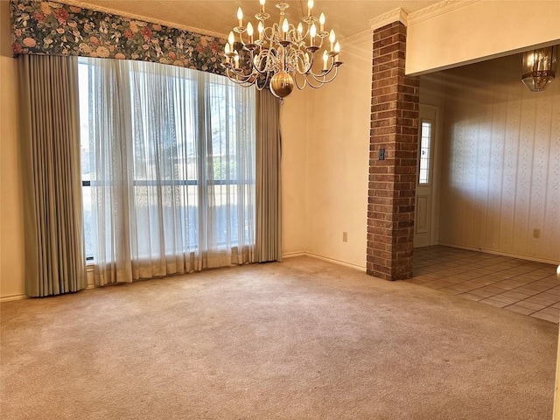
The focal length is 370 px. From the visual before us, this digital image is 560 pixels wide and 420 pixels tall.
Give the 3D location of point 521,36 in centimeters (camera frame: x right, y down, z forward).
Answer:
(189, -136, 290)

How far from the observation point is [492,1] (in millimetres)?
3066

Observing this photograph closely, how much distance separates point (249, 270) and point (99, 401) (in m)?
2.57

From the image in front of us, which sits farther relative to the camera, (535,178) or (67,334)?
(535,178)

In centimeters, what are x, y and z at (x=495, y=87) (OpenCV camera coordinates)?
(312, -178, 535)

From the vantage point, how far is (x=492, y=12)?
306 cm

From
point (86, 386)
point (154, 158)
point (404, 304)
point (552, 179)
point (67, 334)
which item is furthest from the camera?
point (552, 179)

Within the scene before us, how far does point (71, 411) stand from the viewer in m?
1.77

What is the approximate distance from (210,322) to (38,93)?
8.11 feet

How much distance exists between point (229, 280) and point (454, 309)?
218 cm

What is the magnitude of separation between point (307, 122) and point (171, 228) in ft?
7.63

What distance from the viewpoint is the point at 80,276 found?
3.52 m

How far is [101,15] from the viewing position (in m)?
3.43

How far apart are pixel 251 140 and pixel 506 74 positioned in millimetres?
3773

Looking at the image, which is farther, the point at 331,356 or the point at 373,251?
the point at 373,251

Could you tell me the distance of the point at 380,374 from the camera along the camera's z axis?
2102 millimetres

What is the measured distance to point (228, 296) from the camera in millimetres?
3443

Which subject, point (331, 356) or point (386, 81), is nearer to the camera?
point (331, 356)

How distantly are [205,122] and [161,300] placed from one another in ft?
6.51

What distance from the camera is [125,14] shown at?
354 centimetres

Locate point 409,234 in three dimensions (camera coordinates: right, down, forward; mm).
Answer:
(1426, 264, 4062)

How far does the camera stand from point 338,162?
4.62m

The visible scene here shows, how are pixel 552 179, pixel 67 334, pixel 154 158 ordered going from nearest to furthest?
pixel 67 334 → pixel 154 158 → pixel 552 179
